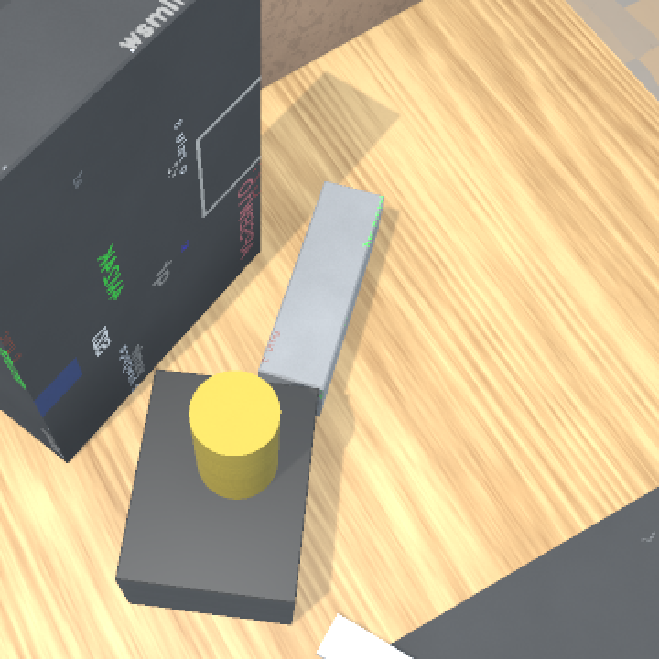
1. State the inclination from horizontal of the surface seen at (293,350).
0 degrees.
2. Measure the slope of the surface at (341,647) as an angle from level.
0 degrees.
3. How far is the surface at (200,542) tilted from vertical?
90 degrees.
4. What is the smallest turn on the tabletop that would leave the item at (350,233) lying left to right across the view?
74 degrees.
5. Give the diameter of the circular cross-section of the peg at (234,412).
3 cm.
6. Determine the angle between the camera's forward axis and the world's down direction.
27 degrees.
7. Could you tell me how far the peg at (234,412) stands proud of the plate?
5 cm.
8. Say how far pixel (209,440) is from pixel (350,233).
14 cm.
